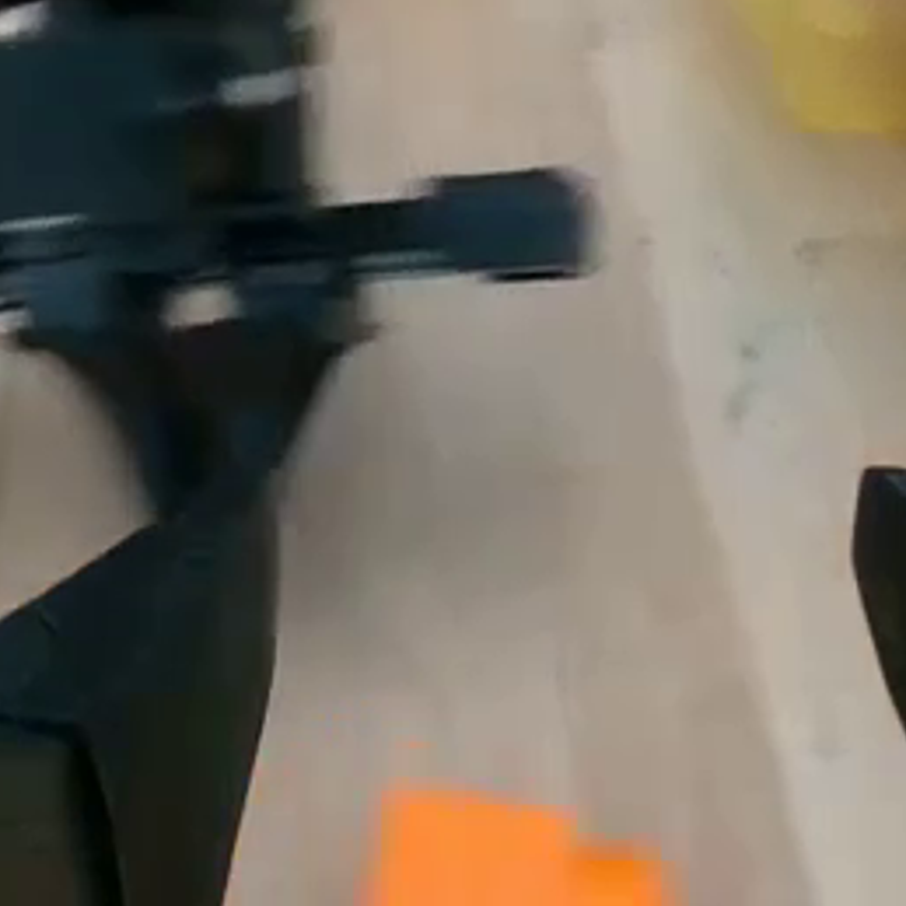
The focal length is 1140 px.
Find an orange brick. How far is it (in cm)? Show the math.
Position in the image: (519, 869)
Edges: (372, 867), (662, 867)
Apparent size = 662 - 372 = 290 px
Real size: about 5.9 cm
Distance from the camera = focal length * real size / apparent size = 1140 * 5.9 / 290 = 23.2 cm
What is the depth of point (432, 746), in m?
0.26
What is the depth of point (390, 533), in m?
0.29
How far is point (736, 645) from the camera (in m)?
0.27
